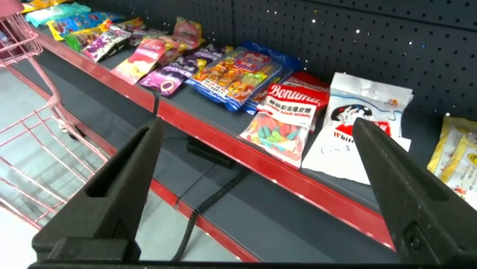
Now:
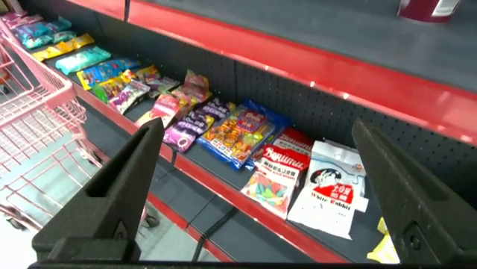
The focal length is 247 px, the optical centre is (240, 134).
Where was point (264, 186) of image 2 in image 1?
[270, 129]
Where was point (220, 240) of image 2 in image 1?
[215, 216]
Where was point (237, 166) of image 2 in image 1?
[234, 107]
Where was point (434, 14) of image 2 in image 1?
out of view
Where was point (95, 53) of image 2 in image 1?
[72, 7]
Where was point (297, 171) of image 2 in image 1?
[313, 107]
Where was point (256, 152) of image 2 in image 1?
[259, 94]
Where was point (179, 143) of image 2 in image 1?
[163, 86]
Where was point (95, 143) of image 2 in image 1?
[76, 114]
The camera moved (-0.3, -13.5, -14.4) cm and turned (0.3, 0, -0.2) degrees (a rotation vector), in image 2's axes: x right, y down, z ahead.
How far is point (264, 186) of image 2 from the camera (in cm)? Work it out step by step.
Match in image 1: (270, 129)
Lens distortion: small
Corrected for the turn = (270, 129) rotated by (-0.3, 0, 0.2) degrees = (270, 130)
Shift in y = 130 - 186 = -56 px
Pixels from centre = 130 - 134 = -4 px
Depth = (focal length · move down - pixels from centre · move ahead) / shift = (247 · (-13.5) - (-4) · (-14.4)) / (-56) = (-3334.5 - 57.6) / (-56) = -3392.1 / (-56) = 60.6 cm
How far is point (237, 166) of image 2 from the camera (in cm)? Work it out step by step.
Match in image 1: (234, 107)
Lens distortion: small
Corrected for the turn = (234, 107) rotated by (-0.3, 0, 0.2) degrees = (234, 108)
Shift in y = 108 - 166 = -58 px
Pixels from centre = 108 - 134 = -26 px
Depth = (focal length · move down - pixels from centre · move ahead) / shift = (247 · (-13.5) - (-26) · (-14.4)) / (-58) = (-3334.5 - 374.4) / (-58) = -3708.9 / (-58) = 63.9 cm
